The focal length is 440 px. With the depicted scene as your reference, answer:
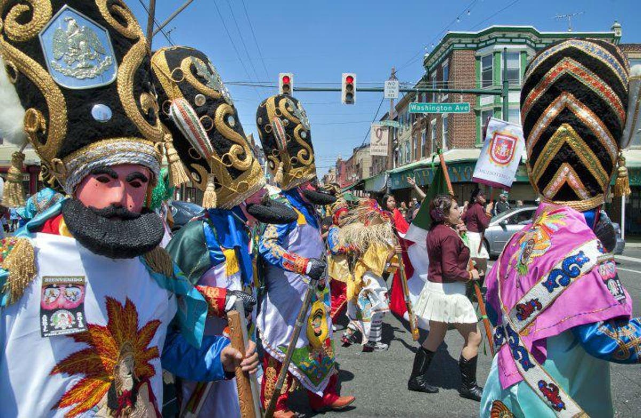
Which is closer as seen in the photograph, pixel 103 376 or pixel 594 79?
pixel 103 376

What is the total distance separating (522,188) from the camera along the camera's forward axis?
22531 mm

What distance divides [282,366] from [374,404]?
1.25m

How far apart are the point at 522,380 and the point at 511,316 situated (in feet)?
1.00

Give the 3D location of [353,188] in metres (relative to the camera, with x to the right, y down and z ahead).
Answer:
(3.47, -2.11, 45.84)

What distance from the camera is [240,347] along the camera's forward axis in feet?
5.87

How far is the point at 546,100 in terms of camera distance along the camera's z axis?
2.23 meters

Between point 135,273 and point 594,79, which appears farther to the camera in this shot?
point 594,79

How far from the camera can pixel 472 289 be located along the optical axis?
5457mm

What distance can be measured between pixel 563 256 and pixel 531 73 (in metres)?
0.99

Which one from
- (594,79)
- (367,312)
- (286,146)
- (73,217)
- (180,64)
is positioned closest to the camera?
(73,217)

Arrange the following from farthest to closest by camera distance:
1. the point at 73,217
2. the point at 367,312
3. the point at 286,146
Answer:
1. the point at 367,312
2. the point at 286,146
3. the point at 73,217

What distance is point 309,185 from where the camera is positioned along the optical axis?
4.66 m

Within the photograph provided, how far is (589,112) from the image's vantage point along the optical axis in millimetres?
2104

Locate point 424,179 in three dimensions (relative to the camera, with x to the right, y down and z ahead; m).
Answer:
(5.91, -1.66, 24.95)

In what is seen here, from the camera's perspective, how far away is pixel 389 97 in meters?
14.1

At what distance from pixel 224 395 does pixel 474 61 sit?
81.0ft

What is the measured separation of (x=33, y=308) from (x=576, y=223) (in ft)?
7.26

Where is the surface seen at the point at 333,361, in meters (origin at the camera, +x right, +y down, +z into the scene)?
(0.12, 1.43, 4.12)

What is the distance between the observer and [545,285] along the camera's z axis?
2.06 metres

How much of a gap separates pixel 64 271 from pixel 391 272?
6.07m

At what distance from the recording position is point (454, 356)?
5.36 metres

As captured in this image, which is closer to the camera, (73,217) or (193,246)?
(73,217)
